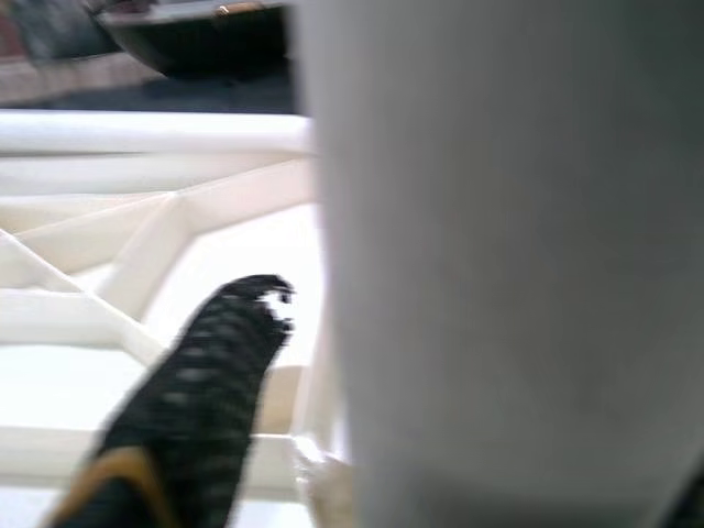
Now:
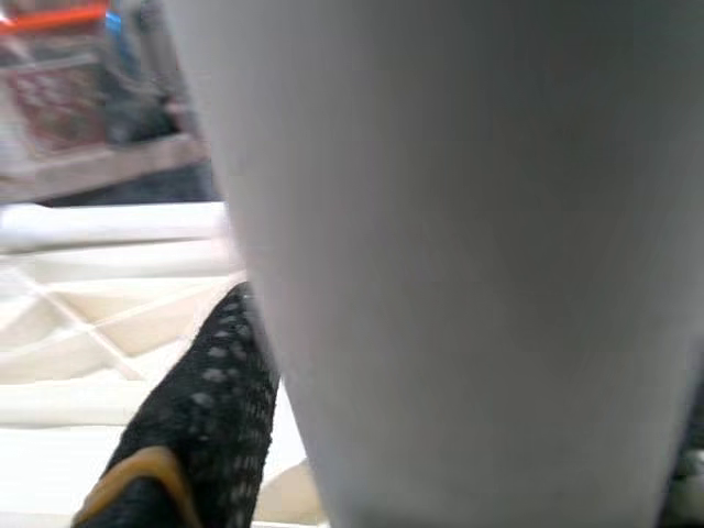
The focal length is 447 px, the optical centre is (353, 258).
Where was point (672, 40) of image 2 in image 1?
out of view
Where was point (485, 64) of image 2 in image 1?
out of view
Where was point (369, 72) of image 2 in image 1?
out of view
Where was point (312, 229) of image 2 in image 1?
out of view
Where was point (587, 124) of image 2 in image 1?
out of view
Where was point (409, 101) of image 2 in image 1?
out of view
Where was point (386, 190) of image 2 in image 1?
out of view
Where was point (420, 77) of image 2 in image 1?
out of view
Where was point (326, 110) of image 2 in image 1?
out of view
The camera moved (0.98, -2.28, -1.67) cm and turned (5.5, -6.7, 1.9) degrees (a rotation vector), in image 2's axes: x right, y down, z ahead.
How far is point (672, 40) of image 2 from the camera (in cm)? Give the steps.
Same point in image 1: out of view, so can't triangulate
Estimated depth ≈ 4.0 cm
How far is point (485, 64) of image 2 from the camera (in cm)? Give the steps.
Same point in image 1: out of view, so can't triangulate
Estimated depth ≈ 4.2 cm
